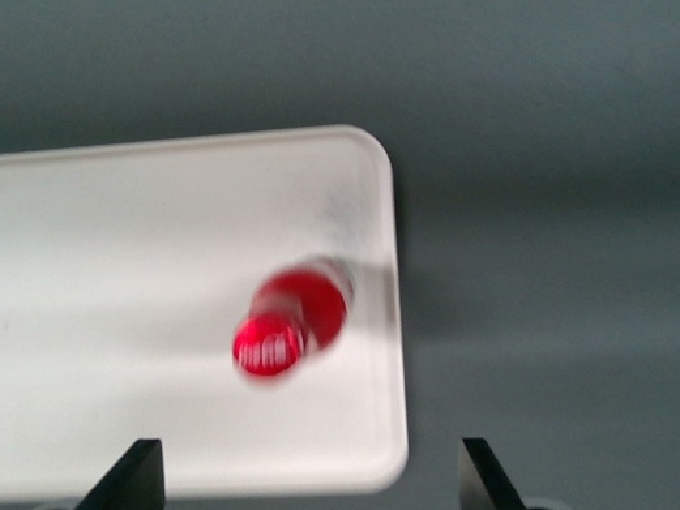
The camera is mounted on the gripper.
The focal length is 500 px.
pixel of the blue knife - no blue knife visible
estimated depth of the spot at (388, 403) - 374 millimeters
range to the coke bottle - 202 millimeters
